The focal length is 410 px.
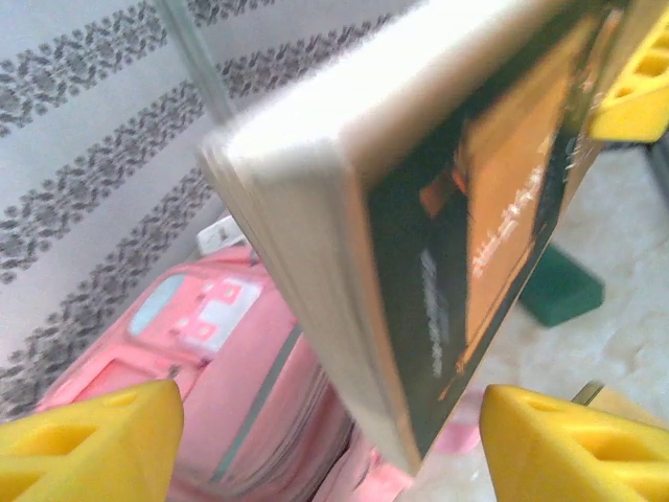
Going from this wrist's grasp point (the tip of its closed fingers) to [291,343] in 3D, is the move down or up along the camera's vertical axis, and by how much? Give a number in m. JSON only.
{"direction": "down", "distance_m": 0.053}

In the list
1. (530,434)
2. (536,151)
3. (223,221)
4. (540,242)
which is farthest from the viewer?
(223,221)

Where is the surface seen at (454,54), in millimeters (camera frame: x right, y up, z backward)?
(23, 36, -73)

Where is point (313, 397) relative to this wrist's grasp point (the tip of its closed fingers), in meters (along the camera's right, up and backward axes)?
(-0.014, -0.093, -0.272)

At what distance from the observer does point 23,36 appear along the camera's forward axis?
52.1 centimetres

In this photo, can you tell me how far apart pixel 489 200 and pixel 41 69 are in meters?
0.65

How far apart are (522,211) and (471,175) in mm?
54

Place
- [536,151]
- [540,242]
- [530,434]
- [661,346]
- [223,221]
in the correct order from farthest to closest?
[223,221], [661,346], [540,242], [536,151], [530,434]

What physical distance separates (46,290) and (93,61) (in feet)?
1.12

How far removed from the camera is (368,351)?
9.3 cm

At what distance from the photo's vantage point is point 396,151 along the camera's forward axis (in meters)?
0.07

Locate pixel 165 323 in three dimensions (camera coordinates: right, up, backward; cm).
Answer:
(-20.4, -8.7, -51.6)

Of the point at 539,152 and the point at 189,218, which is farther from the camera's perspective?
the point at 189,218

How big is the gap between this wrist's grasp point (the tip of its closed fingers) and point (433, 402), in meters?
0.06

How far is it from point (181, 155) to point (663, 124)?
722mm

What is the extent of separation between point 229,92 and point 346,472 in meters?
0.73

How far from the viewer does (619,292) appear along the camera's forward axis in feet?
1.38

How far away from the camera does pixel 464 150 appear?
8.5 cm

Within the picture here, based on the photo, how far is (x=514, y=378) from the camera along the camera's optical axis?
39.0 cm

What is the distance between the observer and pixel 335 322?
93 millimetres

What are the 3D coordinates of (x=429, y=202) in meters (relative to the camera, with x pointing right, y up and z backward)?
(0.020, 0.010, -0.081)

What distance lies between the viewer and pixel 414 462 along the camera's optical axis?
0.492ft

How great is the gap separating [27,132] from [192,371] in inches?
14.91

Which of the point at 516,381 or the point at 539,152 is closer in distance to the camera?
the point at 539,152

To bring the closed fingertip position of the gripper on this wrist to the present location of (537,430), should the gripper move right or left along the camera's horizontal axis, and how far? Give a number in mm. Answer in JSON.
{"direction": "right", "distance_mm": 36}

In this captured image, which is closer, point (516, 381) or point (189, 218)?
point (516, 381)

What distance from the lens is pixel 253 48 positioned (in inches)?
28.94
